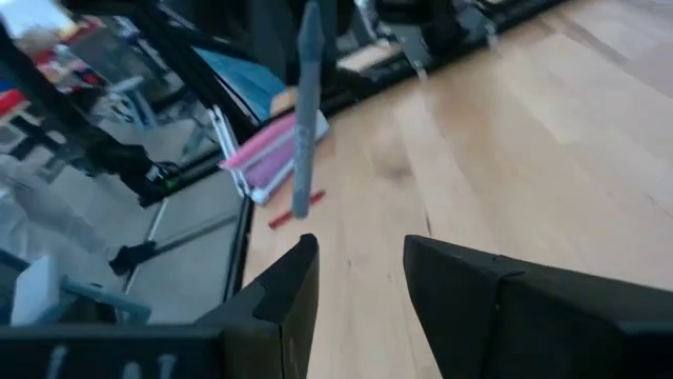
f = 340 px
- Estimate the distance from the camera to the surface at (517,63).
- ~43.5 cm
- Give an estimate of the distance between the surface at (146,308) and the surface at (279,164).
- ~84.6 cm
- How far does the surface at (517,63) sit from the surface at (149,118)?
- ~255.1 cm
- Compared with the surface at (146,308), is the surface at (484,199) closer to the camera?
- yes
